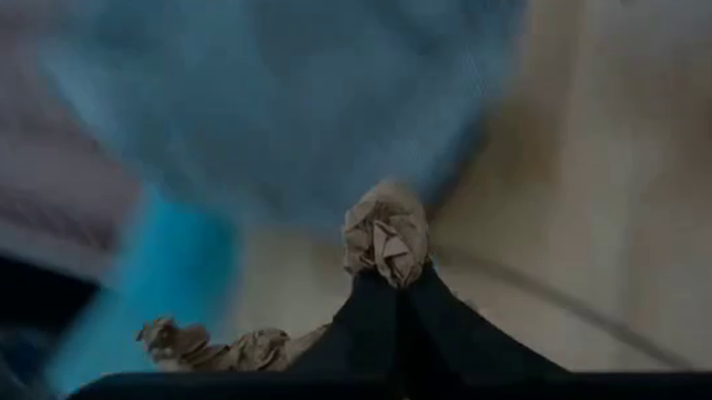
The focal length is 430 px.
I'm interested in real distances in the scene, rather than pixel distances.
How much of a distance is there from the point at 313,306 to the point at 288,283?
0.042 metres

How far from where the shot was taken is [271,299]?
0.407 metres

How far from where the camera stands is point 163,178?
262 mm

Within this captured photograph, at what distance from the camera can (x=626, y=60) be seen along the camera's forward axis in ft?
1.062

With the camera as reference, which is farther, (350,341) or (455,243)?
(455,243)

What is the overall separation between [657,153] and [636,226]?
0.054 m

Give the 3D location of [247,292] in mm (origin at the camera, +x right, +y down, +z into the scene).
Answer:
(-109, 93, 428)

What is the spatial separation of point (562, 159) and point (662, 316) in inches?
4.91

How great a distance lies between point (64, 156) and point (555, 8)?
106.7cm

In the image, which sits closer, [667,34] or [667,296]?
[667,296]

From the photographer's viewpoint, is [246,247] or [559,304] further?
[246,247]

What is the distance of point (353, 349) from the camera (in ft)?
0.209

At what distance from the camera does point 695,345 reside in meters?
0.230

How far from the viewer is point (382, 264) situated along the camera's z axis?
99 millimetres

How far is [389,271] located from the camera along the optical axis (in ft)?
0.322

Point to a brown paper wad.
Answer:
[383, 233]

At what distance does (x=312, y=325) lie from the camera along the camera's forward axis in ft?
1.213

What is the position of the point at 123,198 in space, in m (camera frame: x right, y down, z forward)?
(-0.600, -0.003, 1.099)
